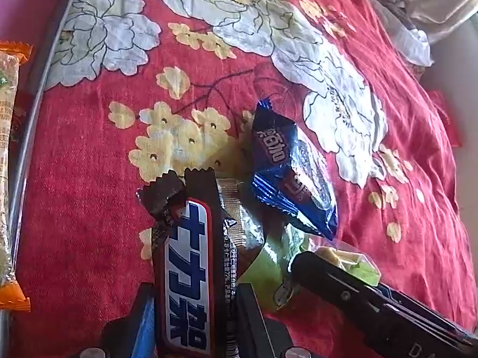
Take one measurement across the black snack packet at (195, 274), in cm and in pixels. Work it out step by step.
Real size ≈ 2.8 cm
Opposite edges: (155, 279), (235, 271)
Size in the image = √((235 - 155)² + (279 - 271)²) = 80 px
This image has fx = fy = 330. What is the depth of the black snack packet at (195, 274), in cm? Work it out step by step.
Depth = focal length · real size / size in the image = 330 · 2.8 / 80 = 11.5 cm
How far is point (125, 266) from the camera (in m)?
0.144
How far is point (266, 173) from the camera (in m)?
0.159
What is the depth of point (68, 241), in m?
0.137
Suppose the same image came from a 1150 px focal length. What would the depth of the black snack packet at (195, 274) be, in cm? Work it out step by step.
Depth = focal length · real size / size in the image = 1150 · 2.8 / 80 = 40.2 cm
